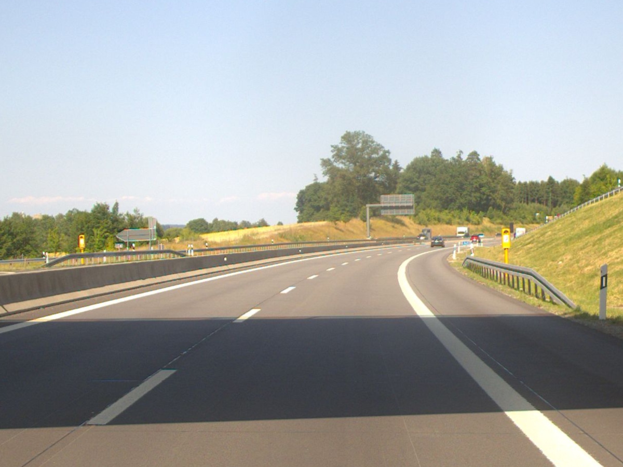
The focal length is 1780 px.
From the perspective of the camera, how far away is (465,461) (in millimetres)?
12259

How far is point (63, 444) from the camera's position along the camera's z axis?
1308 centimetres

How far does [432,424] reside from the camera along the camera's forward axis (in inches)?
581

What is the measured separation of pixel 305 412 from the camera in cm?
1560

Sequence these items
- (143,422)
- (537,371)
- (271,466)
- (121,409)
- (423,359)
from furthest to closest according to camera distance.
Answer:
(423,359) → (537,371) → (121,409) → (143,422) → (271,466)

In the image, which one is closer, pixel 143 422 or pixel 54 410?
pixel 143 422

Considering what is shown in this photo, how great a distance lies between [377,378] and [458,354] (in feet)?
14.8

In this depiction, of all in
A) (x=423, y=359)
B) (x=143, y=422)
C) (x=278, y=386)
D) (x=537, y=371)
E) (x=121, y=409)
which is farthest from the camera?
(x=423, y=359)

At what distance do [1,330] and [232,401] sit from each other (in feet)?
40.9

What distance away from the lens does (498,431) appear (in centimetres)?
1426

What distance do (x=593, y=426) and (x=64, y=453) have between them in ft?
15.0

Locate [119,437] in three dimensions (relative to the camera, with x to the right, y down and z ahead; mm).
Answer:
(-1469, 1551, 13656)

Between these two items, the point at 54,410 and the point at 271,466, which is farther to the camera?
the point at 54,410

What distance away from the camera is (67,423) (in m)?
14.6

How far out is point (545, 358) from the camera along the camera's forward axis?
23.0m

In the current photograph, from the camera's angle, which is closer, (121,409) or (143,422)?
(143,422)

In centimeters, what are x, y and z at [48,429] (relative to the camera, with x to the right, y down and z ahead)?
(-210, 156, 1426)

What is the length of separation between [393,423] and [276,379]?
4.64m

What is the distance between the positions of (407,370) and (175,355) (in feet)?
12.6

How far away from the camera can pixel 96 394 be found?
17.1 metres

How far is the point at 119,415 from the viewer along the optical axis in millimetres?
15240

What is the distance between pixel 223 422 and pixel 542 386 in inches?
198

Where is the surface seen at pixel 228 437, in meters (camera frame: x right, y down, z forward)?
(-0.64, 1.55, 13.62)
